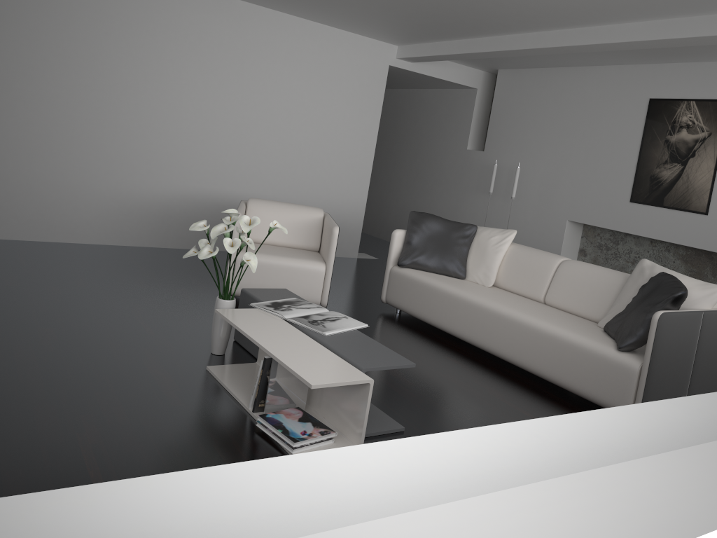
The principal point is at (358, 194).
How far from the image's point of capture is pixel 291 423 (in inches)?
101

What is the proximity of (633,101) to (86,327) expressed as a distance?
519cm

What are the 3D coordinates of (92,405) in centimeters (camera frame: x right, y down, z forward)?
(-110, 87, 255)

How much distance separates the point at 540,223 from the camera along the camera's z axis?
6.80m

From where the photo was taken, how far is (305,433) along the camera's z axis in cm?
250

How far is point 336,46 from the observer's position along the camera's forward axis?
6.68 m

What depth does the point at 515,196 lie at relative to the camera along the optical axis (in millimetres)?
7139

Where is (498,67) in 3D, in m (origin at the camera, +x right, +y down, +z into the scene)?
(1.69, -1.53, 7.43)

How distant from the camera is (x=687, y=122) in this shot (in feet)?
18.1

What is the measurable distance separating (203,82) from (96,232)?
1.72 metres

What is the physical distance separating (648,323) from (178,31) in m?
4.63

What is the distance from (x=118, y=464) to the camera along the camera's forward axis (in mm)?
2152

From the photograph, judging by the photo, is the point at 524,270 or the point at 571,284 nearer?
the point at 571,284

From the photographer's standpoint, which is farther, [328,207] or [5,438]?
[328,207]

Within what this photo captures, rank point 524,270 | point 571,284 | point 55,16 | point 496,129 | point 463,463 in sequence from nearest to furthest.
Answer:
point 463,463 → point 571,284 → point 524,270 → point 55,16 → point 496,129

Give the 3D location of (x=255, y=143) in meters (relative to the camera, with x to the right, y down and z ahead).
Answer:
(-1.05, -0.53, 6.34)

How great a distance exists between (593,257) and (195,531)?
21.5 ft

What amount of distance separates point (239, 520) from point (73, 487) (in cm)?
15

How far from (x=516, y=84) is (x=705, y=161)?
2.47 metres

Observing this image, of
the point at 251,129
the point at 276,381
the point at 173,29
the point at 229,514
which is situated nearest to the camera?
the point at 229,514

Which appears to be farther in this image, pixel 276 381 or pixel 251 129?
pixel 251 129

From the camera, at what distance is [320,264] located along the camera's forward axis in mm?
4479

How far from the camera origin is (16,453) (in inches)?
83.5
